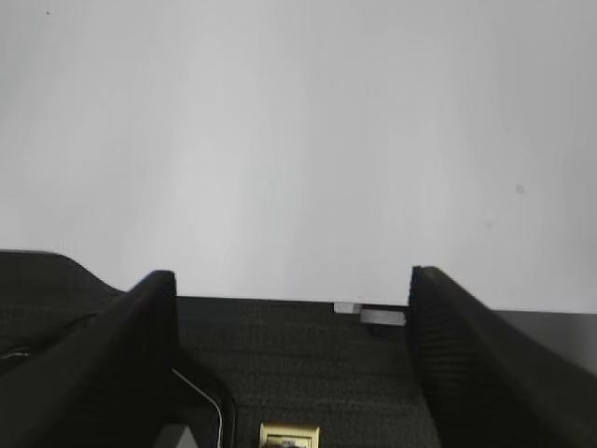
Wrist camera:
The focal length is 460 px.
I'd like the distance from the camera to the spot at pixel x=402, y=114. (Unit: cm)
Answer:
~36 cm
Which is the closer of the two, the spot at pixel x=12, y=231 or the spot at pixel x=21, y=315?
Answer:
the spot at pixel x=12, y=231
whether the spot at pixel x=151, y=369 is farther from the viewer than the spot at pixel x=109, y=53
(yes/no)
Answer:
no
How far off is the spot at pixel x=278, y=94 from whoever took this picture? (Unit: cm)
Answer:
~35 cm
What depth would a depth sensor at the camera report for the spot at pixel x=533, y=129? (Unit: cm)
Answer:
~36 cm
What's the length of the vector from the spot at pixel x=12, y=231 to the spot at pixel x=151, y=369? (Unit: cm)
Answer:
~27 cm
